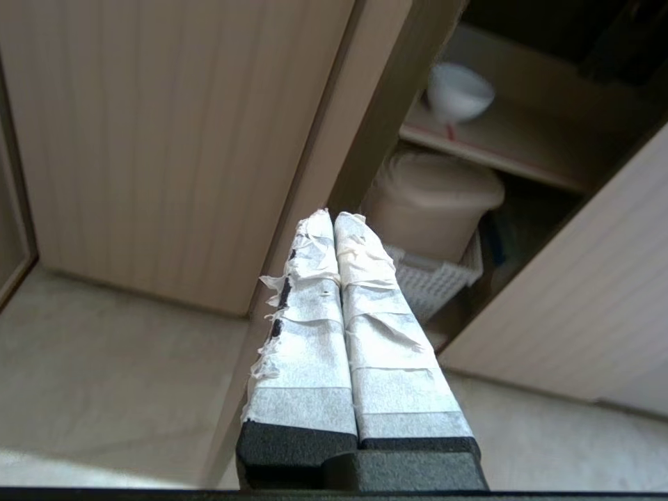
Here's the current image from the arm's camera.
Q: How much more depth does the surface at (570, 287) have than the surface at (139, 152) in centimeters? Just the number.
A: 18.3
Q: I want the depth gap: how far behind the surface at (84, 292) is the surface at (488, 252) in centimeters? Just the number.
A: 14.0
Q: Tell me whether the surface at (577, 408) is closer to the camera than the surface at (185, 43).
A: no
